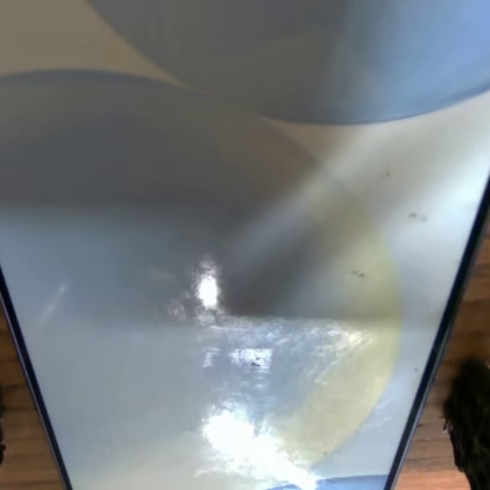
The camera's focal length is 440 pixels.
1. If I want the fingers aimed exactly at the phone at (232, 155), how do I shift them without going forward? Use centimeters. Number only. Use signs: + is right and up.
[+0.4, +5.5]
